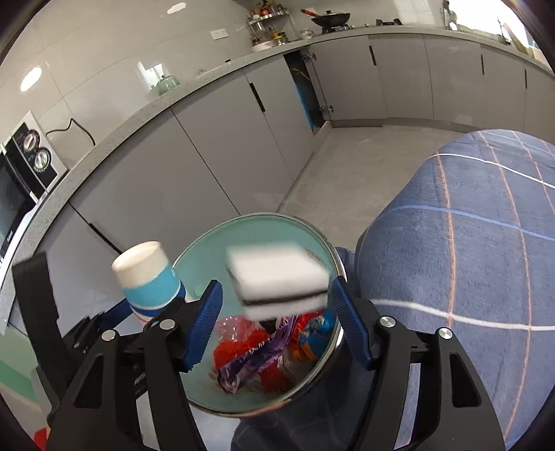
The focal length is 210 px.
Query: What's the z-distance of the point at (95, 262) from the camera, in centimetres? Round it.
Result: 40
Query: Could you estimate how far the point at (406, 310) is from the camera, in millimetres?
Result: 105
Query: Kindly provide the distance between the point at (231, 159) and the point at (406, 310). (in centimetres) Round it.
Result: 76
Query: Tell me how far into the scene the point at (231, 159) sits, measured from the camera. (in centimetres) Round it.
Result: 75
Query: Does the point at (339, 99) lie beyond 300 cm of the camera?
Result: no
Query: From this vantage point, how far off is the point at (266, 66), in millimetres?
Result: 804
